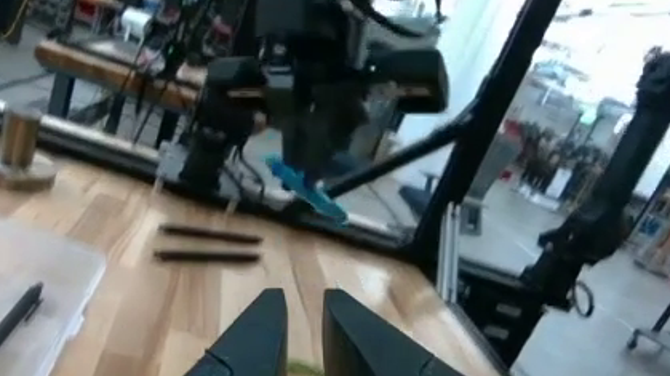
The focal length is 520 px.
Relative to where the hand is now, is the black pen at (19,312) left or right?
Left
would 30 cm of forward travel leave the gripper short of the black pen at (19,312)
No
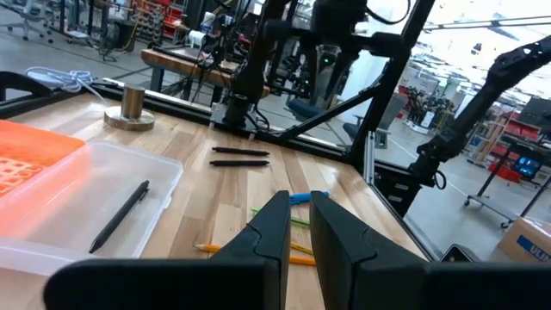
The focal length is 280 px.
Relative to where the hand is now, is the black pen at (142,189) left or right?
Left
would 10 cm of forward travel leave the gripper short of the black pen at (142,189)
Yes
